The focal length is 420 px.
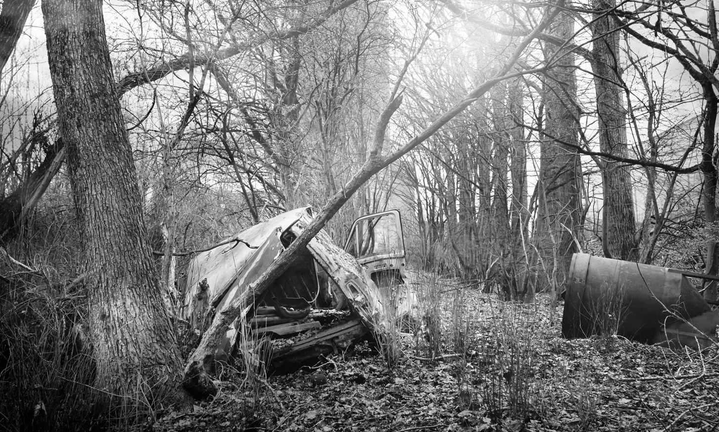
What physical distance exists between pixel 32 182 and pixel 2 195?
0.39 m

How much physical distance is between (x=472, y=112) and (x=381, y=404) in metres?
5.95

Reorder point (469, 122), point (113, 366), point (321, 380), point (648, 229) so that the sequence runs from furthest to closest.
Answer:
1. point (469, 122)
2. point (648, 229)
3. point (321, 380)
4. point (113, 366)

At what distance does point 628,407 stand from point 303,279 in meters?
3.60

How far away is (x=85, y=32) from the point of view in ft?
12.4

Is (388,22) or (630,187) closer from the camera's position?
(630,187)

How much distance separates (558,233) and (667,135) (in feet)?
10.5

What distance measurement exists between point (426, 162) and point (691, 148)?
18.8 ft

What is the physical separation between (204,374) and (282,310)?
1359 mm

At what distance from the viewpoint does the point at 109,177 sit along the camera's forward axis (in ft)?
12.4

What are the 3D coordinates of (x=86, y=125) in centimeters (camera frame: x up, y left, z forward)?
(80, 241, 375)

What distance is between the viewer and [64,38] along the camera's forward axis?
3752 millimetres

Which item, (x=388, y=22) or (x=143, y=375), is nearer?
(x=143, y=375)

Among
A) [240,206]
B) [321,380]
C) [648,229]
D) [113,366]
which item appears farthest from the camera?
[240,206]

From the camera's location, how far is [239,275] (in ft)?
15.4

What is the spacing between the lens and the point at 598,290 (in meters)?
4.74

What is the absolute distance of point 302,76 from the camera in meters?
9.88

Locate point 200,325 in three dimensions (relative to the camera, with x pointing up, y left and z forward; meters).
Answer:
(-1.11, 1.61, 4.31)

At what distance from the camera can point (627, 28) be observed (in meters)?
4.93

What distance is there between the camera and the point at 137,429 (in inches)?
114

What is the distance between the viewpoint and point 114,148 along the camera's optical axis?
3823 millimetres

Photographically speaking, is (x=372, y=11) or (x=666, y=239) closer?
(x=666, y=239)

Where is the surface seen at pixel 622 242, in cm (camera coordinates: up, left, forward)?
(-41, -401, 649)
